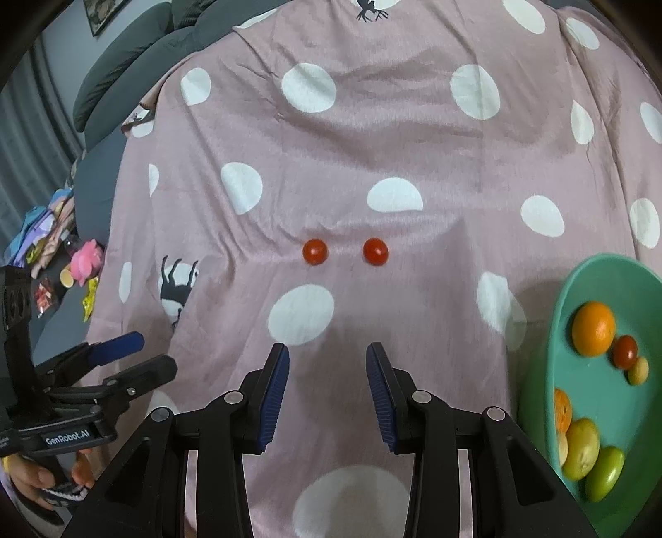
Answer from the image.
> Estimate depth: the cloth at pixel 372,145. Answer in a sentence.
In camera coordinates, the cloth at pixel 372,145 has a depth of 26.9 centimetres.
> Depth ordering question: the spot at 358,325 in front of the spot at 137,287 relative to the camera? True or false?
True.
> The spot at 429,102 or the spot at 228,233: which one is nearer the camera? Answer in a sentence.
The nearer to the camera, of the spot at 429,102 and the spot at 228,233, is the spot at 429,102.
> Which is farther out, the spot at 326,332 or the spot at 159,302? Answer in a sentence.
Of the pair the spot at 326,332 and the spot at 159,302, the one farther out is the spot at 159,302.
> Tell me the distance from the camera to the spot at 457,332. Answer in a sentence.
The distance from the camera to the spot at 457,332 is 17.1 centimetres.
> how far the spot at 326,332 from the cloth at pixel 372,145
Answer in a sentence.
The segment joining the spot at 326,332 and the cloth at pixel 372,145 has a length of 22.0 centimetres.
